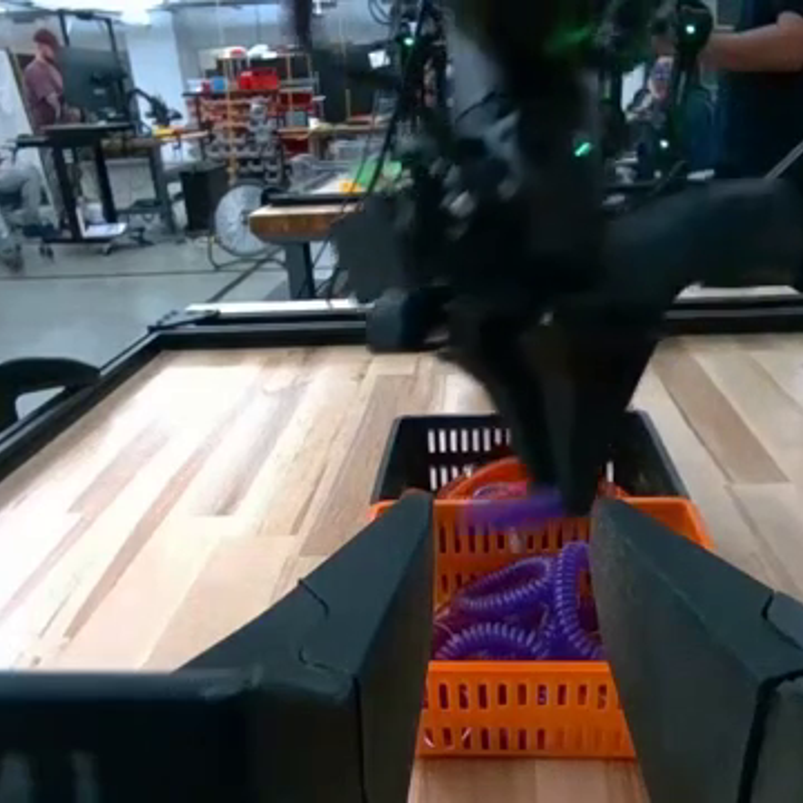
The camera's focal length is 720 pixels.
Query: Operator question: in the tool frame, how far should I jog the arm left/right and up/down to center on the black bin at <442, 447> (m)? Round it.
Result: left by 0.02 metres, then down by 0.13 metres
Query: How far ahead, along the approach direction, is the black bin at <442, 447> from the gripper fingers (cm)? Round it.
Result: 34 centimetres
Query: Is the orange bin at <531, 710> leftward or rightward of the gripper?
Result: right
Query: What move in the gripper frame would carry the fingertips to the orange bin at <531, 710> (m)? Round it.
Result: right by 0.02 metres, then down by 0.14 metres, then forward by 0.12 metres
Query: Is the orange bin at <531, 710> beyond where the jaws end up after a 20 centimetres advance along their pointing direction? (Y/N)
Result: N
